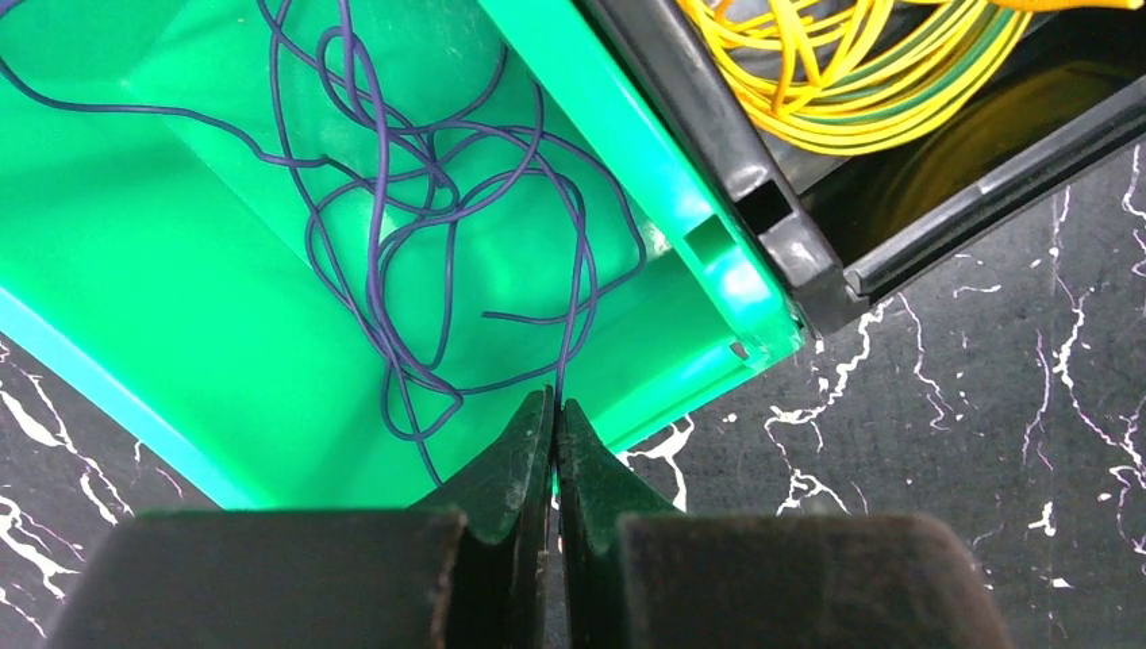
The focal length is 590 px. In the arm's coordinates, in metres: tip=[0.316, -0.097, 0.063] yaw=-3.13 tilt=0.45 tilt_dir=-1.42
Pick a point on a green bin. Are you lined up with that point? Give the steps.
Green bin: at (162, 271)
Spot straight below the gripper: (559, 356)
Error right in the picture ≈ -0.094 m
Error up in the picture ≈ 0.032 m
Picture right, in the arm's axes = (cos(yaw), sin(yaw)) = (cos(-3.13), sin(-3.13)) = (-1.000, -0.012)
Picture up, in the arm's axes = (-sin(yaw), cos(yaw)) = (0.012, -1.000)
Move = error right × picture right + error up × picture up = -0.094 × (-1.000, -0.012) + 0.032 × (0.012, -1.000) = (0.094, -0.031) m
New position = tip + move = (0.316, -0.097) + (0.094, -0.031) = (0.410, -0.128) m
Length of the move = √(0.094² + (-0.031)²) = 0.099 m
Lined up (within 0.02 m)? 0.099 ≥ 0.02, so no
